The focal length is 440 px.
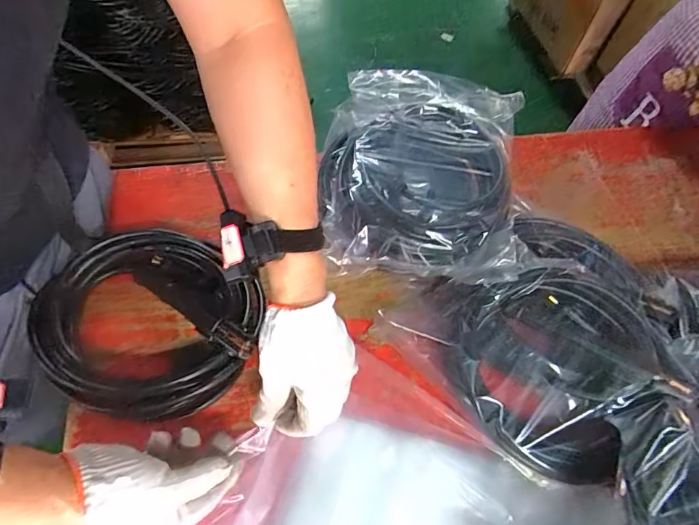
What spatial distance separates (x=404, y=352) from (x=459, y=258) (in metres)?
0.133

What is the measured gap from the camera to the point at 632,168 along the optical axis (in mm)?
739

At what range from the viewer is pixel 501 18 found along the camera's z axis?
6.935ft

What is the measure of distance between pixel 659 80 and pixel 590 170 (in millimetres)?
187

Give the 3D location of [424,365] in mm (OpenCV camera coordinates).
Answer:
(90, 124, 523)

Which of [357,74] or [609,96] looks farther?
[609,96]

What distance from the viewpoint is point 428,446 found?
0.481 m

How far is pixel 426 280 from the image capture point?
1.885 ft

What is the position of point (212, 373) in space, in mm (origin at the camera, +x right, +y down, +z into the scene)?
(-149, 121, 474)

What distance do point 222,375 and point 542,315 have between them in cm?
36.2

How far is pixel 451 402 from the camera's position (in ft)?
1.638

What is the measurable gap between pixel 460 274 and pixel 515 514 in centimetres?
26.1

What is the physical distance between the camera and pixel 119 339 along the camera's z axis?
518 mm

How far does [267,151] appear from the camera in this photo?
0.386 m

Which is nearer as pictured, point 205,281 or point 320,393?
point 320,393

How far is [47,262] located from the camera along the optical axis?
19.33 inches

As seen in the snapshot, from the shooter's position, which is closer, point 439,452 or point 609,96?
point 439,452

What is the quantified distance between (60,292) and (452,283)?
0.458 metres

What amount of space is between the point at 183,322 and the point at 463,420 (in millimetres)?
354

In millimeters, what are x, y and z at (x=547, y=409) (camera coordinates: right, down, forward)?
(231, 172, 511)

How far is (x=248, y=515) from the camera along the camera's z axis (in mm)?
428

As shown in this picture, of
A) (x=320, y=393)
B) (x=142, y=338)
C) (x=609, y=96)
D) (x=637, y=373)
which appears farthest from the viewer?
(x=609, y=96)

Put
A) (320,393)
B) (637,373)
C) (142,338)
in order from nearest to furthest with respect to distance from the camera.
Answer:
(320,393) < (637,373) < (142,338)
